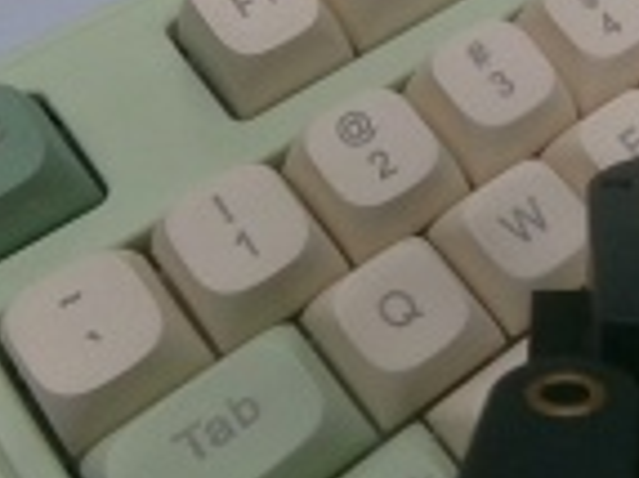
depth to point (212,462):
11cm
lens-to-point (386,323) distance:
11cm
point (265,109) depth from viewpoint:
14cm
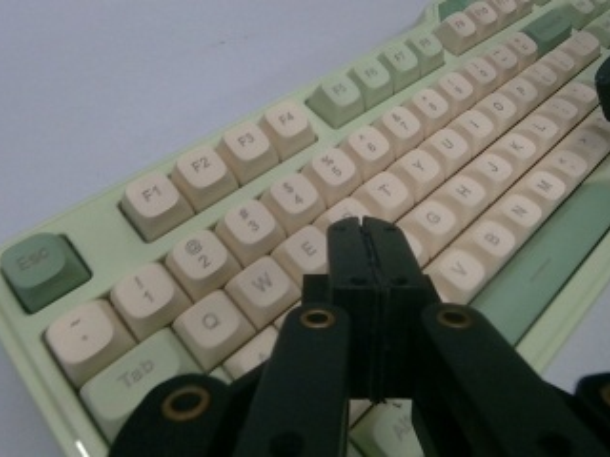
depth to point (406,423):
11cm
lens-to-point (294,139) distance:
16cm
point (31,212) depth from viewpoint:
17cm
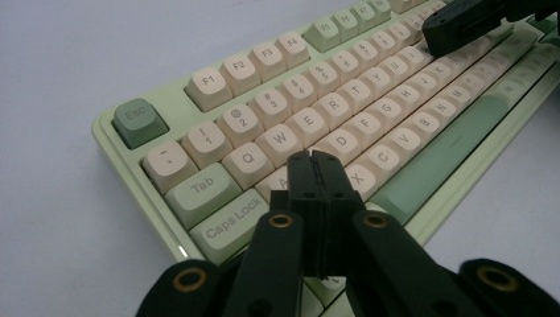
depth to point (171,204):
12cm
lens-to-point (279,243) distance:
6cm
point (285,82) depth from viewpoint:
15cm
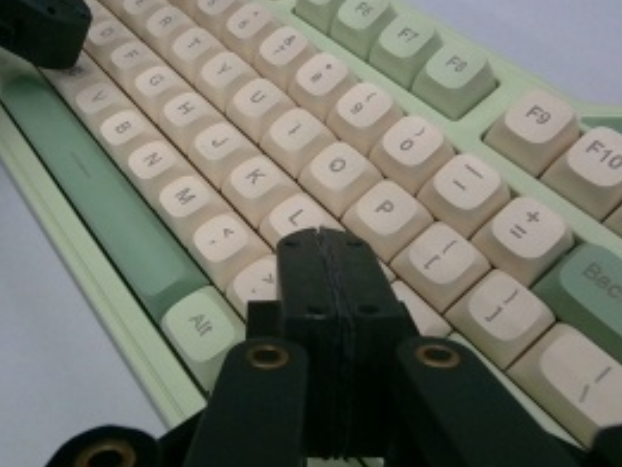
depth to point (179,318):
13cm
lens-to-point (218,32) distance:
18cm
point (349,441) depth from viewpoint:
8cm
